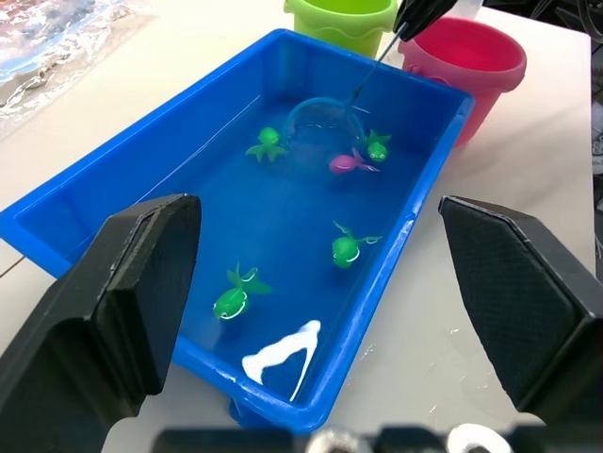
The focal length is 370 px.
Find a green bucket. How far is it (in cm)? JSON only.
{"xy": [350, 24], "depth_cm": 34.0}
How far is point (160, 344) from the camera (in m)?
0.07
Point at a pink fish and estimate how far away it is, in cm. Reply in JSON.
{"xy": [344, 162], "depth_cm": 32.2}
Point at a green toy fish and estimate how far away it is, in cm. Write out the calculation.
Position in the image: (375, 142)
Opposite edges: (364, 142), (387, 149)
Span in the image = √((387 − 364)² + (149 − 142)²) = 24 px
Real span ≈ 2.2 cm
Depth = focal length × real span / span in the image = 370 × 2.2 / 24 = 33.9 cm
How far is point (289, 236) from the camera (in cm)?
26.7
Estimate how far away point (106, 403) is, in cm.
6.3
